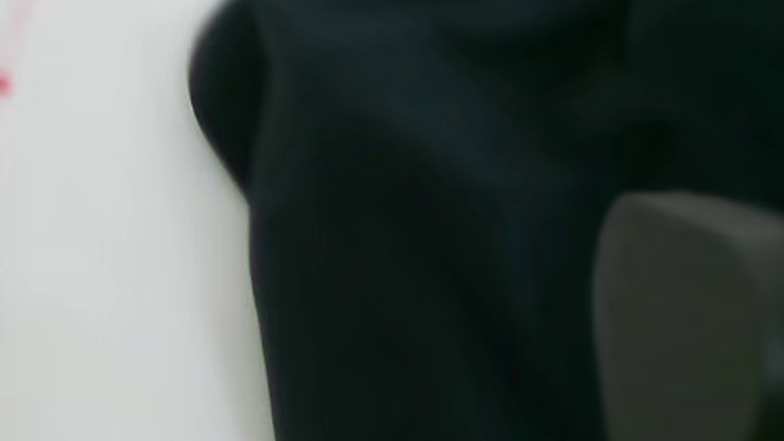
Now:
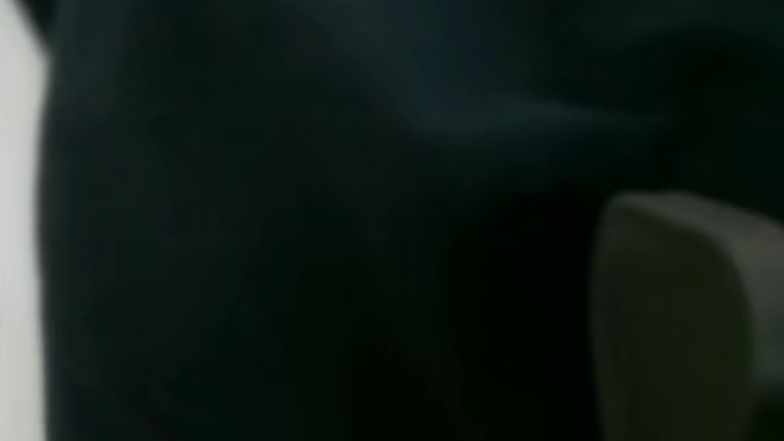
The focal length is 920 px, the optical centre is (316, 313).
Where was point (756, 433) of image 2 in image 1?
on the gripper
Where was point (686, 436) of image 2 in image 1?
on the gripper
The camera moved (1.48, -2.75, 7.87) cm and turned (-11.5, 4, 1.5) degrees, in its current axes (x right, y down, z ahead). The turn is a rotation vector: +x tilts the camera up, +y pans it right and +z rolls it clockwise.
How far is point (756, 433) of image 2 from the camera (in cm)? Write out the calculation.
In image 1: it moves with the camera, so can't triangulate
Depth by eye ≈ 7.2 cm
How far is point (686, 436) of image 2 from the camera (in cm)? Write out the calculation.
In image 1: it moves with the camera, so can't triangulate
Depth by eye ≈ 8.0 cm
